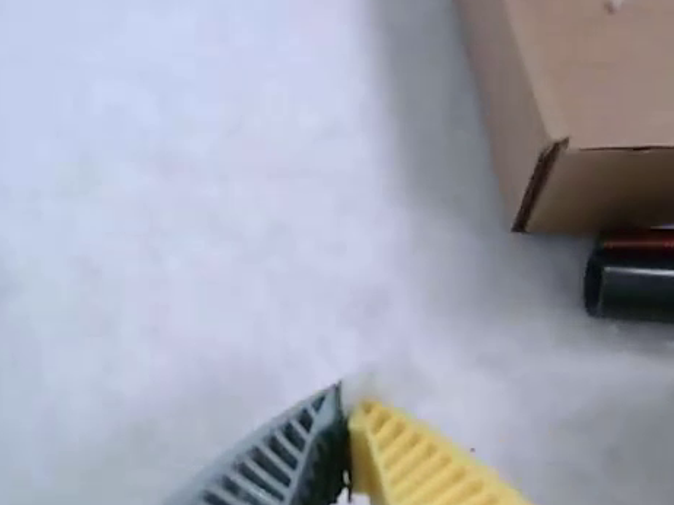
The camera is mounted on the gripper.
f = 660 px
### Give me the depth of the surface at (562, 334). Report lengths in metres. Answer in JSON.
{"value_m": 0.19}

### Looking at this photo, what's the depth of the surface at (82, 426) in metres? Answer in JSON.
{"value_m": 0.19}

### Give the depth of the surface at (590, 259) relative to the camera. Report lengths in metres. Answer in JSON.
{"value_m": 0.19}

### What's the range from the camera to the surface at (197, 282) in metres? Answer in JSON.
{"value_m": 0.21}

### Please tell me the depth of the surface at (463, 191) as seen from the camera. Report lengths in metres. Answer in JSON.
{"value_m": 0.22}

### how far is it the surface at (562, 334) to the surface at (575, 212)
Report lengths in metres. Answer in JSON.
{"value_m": 0.04}

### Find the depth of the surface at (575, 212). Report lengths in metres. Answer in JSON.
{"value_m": 0.19}

